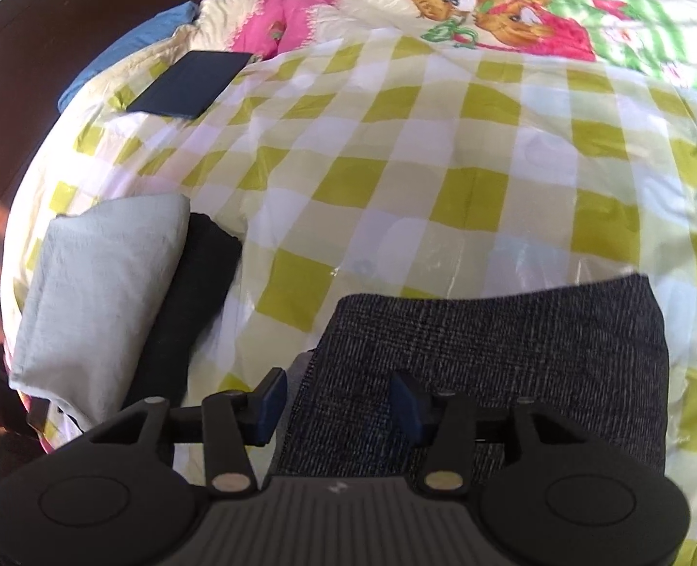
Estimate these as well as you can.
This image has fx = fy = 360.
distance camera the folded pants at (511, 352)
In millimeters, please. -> 144 millimeters.
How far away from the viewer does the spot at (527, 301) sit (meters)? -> 0.156 meters.
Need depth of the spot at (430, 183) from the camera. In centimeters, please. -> 27.6 centimeters.
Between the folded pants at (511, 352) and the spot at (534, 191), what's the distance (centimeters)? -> 15.1 centimeters.
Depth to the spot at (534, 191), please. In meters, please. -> 0.237 meters.
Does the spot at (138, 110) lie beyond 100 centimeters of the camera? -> No.
